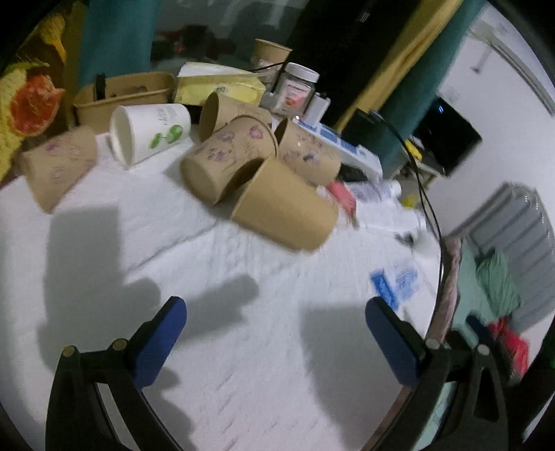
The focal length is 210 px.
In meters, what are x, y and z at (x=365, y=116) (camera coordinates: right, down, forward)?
(0.166, -0.221, 0.321)

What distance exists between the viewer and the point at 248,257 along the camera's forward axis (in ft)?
0.636

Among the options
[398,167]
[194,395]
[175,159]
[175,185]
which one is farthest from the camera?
[398,167]

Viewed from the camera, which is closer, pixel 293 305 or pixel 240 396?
pixel 240 396

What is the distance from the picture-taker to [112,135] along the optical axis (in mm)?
185

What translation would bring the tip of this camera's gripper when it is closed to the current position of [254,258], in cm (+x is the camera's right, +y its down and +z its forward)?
(-1.9, -1.5, 6.5)

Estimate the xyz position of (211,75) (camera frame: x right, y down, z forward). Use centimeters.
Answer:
(-8.7, -22.2, 22.1)

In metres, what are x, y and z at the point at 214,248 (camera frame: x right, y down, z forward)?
(-0.055, 0.010, 0.187)

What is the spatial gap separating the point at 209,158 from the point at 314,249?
130mm

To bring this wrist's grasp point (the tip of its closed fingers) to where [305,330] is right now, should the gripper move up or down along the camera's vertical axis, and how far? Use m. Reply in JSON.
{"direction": "down", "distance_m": 0.047}

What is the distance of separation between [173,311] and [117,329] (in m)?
0.079

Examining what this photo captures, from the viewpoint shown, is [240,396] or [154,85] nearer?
[240,396]

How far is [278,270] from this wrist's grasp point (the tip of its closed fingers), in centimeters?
6.8

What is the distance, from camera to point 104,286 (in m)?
0.128

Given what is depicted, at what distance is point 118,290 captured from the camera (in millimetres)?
133

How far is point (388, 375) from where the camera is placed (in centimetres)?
17.0

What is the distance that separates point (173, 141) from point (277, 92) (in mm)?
254

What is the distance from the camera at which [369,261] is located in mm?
248

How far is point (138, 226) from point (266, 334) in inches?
5.86

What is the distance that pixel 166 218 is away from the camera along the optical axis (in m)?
0.184

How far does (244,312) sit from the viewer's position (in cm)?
16.5

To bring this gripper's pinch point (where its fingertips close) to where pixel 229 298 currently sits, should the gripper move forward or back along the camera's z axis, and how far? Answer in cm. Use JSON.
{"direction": "forward", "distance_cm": 3.6}

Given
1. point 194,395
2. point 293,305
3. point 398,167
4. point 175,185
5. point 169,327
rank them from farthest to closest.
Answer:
point 398,167
point 175,185
point 293,305
point 194,395
point 169,327

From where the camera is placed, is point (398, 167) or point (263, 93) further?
point (398, 167)

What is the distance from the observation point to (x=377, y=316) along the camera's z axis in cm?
9.1

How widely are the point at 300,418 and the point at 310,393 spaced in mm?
24
